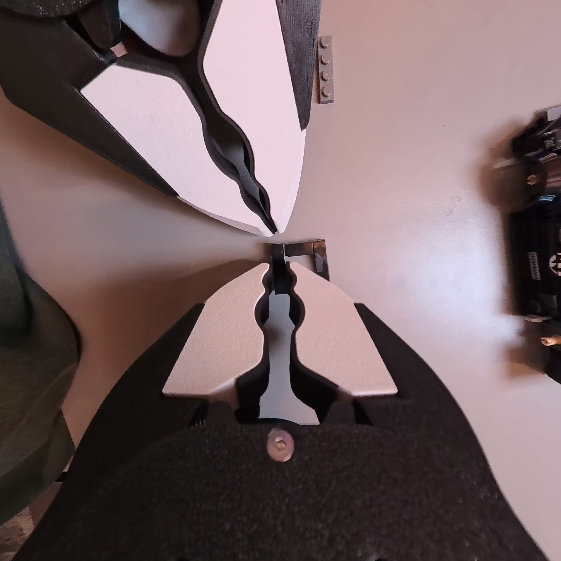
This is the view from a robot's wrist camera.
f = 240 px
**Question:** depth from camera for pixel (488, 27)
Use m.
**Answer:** 0.127 m

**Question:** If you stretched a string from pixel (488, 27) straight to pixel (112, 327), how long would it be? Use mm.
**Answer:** 289 mm

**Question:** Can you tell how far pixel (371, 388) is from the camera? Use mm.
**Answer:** 64 mm

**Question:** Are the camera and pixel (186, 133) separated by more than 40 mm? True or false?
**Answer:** true

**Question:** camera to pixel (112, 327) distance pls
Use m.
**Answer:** 0.165 m

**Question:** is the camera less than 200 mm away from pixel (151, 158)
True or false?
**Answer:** true

